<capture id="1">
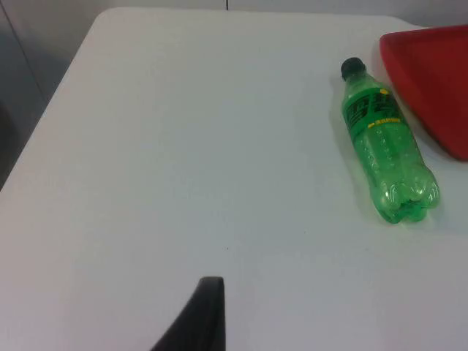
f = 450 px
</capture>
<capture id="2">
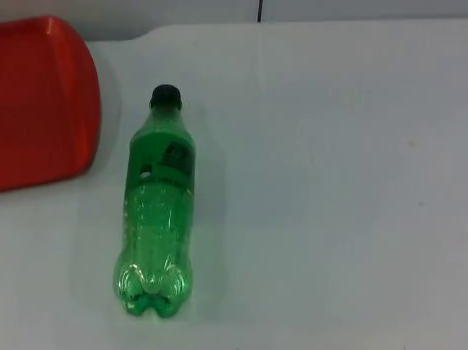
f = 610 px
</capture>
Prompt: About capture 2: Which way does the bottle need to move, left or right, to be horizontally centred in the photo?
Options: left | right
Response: right

